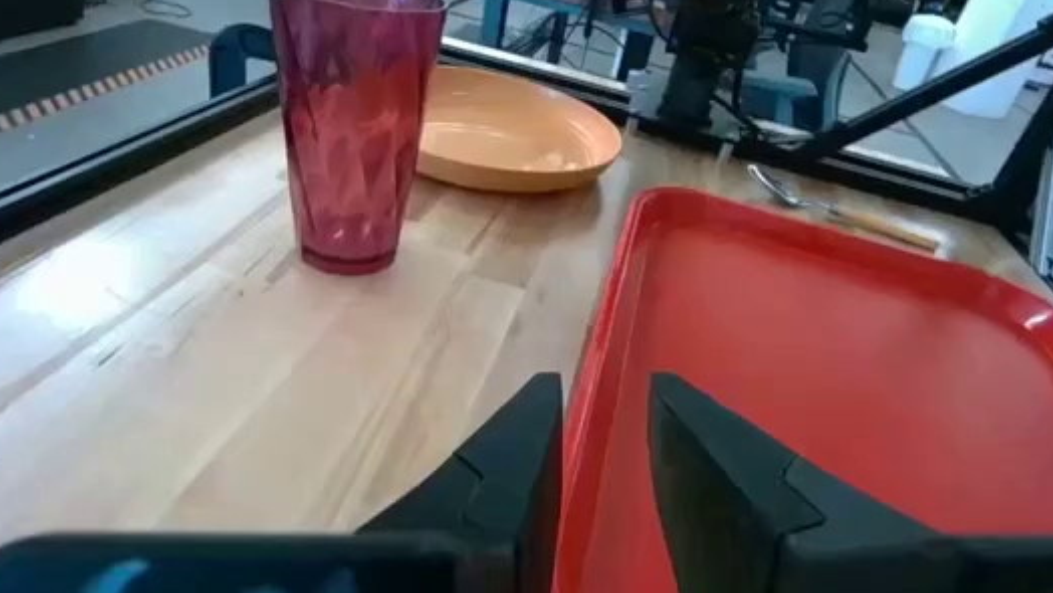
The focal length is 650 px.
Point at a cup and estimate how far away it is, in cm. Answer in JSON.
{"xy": [358, 23], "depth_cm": 31.1}
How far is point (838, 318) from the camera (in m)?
0.476
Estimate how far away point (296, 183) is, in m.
0.371
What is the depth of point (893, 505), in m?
0.326
